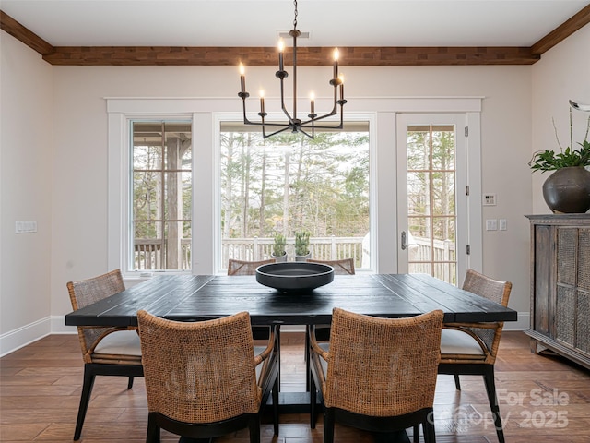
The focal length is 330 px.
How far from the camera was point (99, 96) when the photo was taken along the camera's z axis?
3533mm

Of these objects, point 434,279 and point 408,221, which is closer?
point 434,279

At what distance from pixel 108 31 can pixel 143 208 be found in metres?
1.77

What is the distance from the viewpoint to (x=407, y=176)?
11.7 ft

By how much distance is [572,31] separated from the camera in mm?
3027

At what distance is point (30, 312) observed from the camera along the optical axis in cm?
323

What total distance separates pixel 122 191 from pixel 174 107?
3.53 feet

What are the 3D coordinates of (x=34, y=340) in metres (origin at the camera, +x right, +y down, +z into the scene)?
(-2.59, 1.18, 3.24)

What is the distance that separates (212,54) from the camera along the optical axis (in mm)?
3436

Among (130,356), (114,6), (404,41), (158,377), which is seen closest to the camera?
(158,377)

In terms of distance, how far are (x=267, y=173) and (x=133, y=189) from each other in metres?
1.62

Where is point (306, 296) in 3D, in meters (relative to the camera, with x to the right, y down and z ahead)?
(0.07, 0.43, 1.86)

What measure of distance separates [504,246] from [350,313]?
309cm

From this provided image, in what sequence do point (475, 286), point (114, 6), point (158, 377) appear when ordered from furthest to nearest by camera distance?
point (114, 6) > point (475, 286) > point (158, 377)

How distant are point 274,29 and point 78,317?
2.90m

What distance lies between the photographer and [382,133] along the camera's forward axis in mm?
3549

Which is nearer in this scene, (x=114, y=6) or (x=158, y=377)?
(x=158, y=377)

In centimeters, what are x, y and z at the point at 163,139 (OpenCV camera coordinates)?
(-149, -93, 371)

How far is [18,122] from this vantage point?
10.2 feet

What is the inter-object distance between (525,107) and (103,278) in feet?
14.2

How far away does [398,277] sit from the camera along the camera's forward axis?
2.44 metres

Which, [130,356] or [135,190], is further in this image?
[135,190]

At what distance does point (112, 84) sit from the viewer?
11.6 feet
